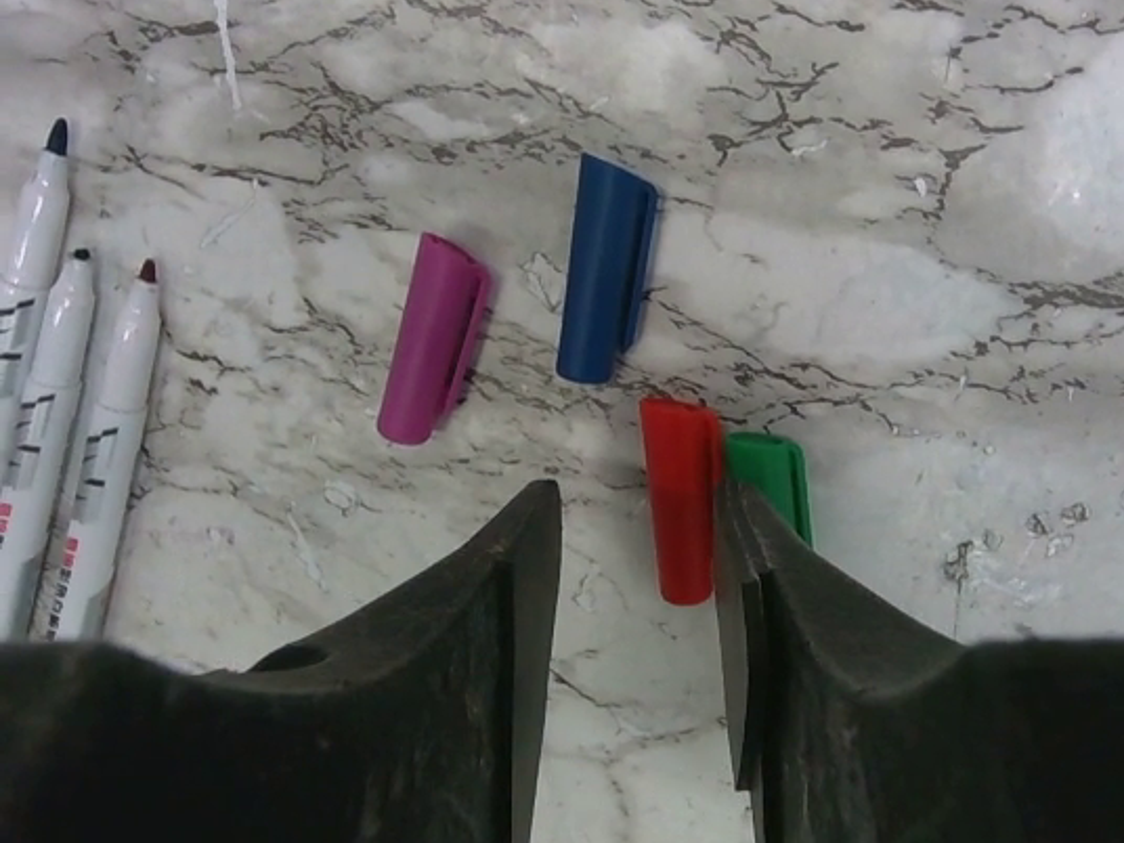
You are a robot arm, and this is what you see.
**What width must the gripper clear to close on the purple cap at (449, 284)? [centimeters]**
1.4 centimeters

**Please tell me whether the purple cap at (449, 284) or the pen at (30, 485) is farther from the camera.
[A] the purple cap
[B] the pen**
[B] the pen

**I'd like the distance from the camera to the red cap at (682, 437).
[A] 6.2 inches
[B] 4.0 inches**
[A] 6.2 inches

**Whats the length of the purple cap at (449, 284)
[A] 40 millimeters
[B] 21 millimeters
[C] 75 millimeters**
[A] 40 millimeters

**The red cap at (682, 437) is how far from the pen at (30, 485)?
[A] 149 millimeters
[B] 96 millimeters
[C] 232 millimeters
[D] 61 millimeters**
[A] 149 millimeters

